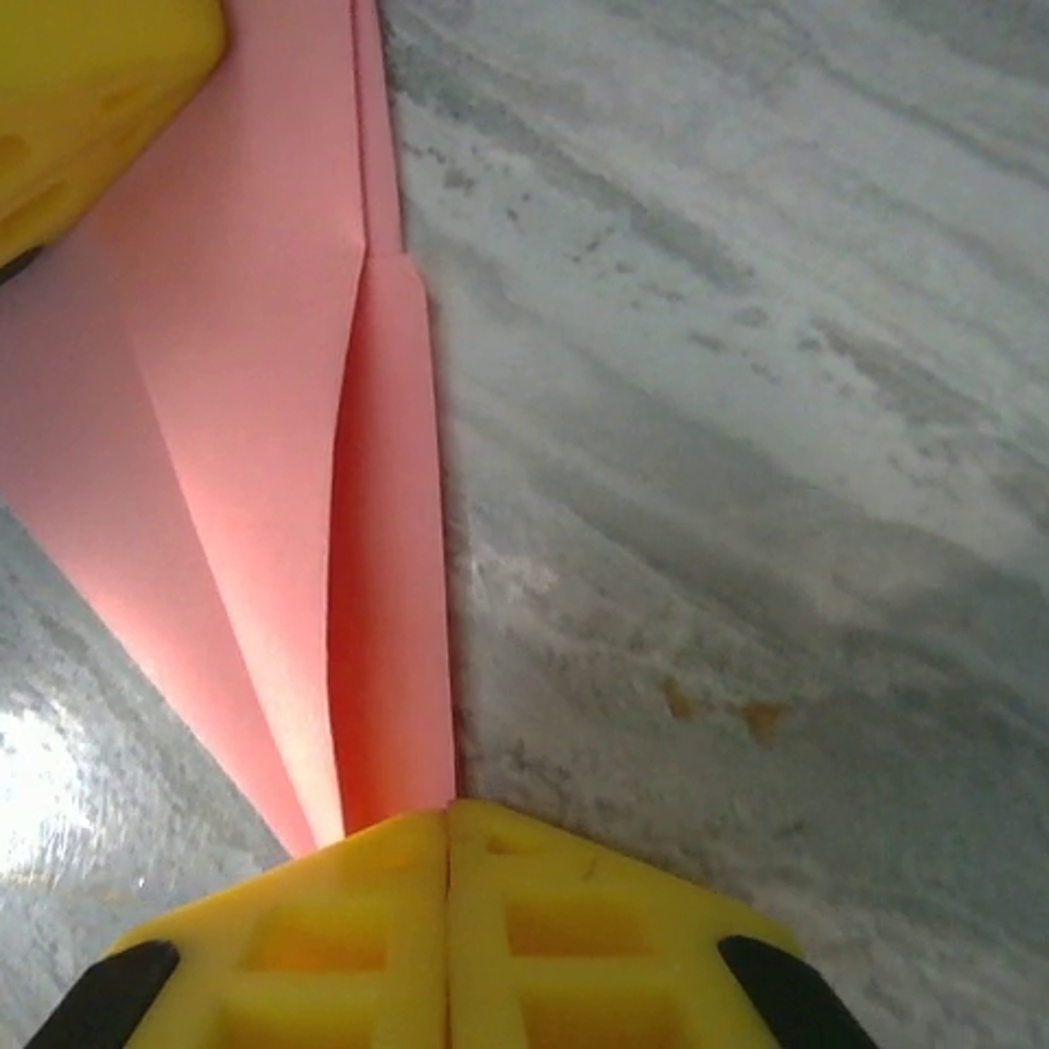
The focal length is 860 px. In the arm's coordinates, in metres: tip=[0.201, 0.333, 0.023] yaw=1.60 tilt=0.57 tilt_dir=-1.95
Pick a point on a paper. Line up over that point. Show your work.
Paper: at (191, 398)
Going straight down, the gripper lands at: (479, 817)
Offset right in the picture ≈ -0.038 m
Offset up in the picture ≈ 0.048 m
Picture right, in the arm's axes = (cos(yaw), sin(yaw)) = (cos(1.60), sin(1.60)) = (-0.029, 1.000)
Picture up, in the arm's axes = (-sin(yaw), cos(yaw)) = (-1.000, -0.029)
Move = offset right · picture right + offset up · picture up = -0.038 · (-0.029, 1.000) + 0.048 · (-1.000, -0.029) = (-0.047, -0.039) m
New position = tip + move = (0.201, 0.333) + (-0.047, -0.039) = (0.154, 0.294) m
Length of the move = √((-0.047)² + (-0.039)²) = 0.061 m
Lined up to begin with (within 0.02 m)? 0.061 ≥ 0.02, so no
